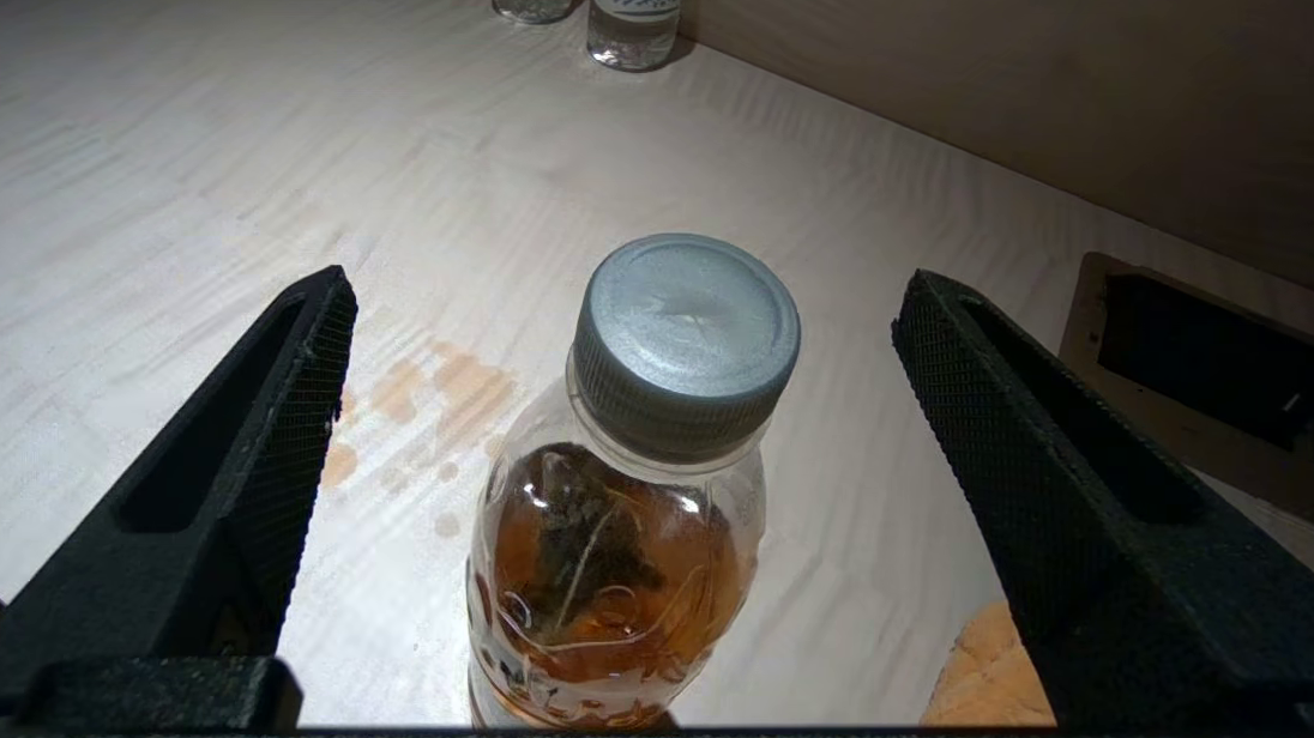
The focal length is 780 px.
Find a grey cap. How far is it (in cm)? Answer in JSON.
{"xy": [687, 344], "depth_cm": 10.5}
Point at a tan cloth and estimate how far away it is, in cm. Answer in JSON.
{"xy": [990, 695], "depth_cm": 25.9}
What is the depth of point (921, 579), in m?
0.33
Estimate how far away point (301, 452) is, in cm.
9.5
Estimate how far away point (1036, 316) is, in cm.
42.5
